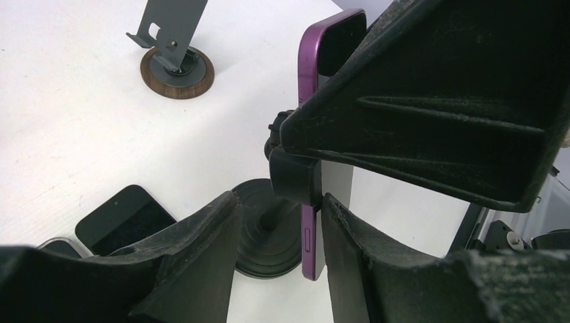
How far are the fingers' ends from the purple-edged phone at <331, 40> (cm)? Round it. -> roughly 8 centimeters
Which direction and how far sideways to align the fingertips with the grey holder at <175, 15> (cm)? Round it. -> left 12 centimeters
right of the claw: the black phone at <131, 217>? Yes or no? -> no
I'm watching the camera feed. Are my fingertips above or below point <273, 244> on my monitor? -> above
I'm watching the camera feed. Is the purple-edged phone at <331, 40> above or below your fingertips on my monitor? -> above
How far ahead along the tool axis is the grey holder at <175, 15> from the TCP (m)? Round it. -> roughly 0.24 meters
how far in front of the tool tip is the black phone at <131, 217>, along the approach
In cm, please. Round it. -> roughly 6 centimeters
